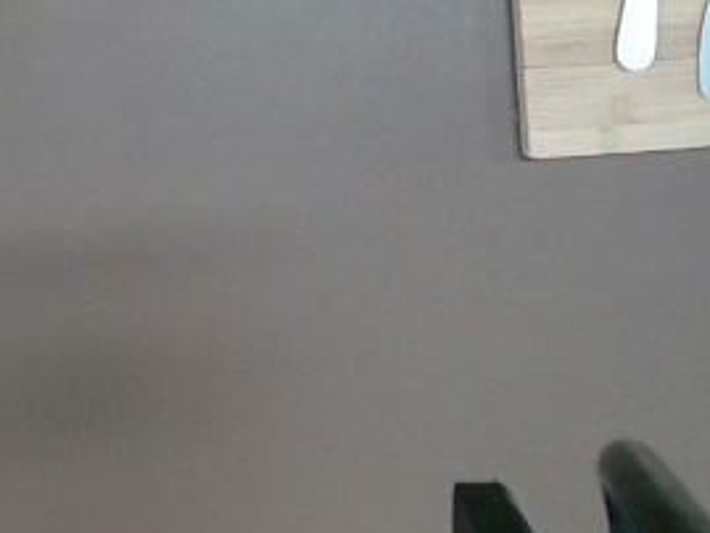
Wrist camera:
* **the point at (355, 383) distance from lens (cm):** 66
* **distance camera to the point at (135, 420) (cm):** 65
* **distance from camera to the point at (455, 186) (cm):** 64
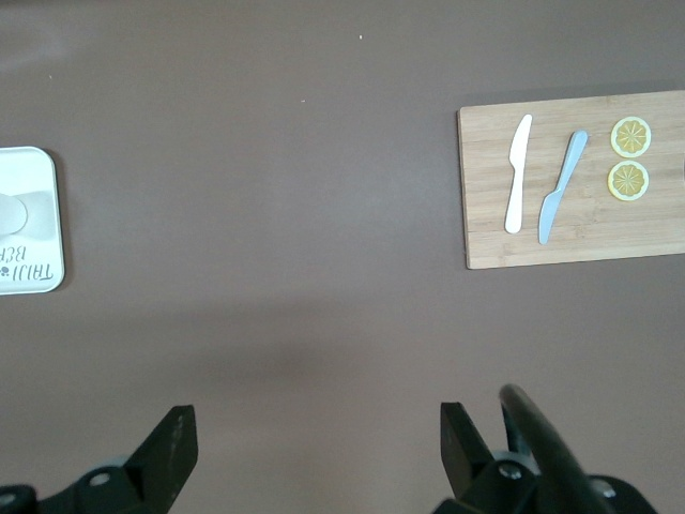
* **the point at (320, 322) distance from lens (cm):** 64
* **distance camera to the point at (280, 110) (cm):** 62
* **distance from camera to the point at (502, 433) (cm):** 63
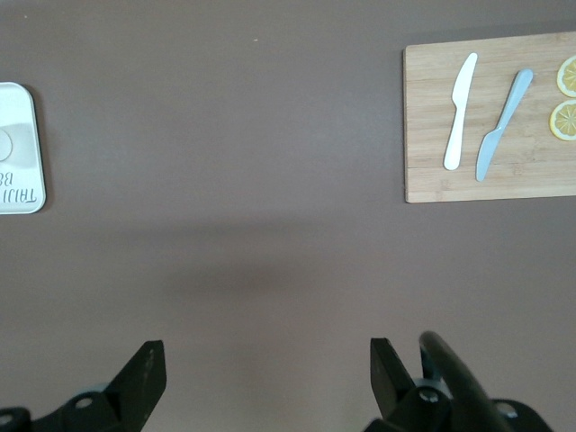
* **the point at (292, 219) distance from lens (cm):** 58
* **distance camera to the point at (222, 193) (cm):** 58
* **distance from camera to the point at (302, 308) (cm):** 60
